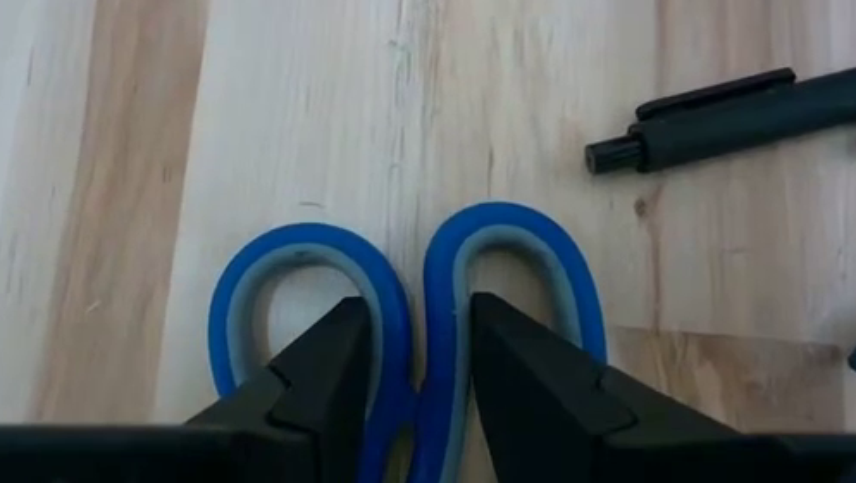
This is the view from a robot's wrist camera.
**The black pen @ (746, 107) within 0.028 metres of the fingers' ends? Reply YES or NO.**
NO

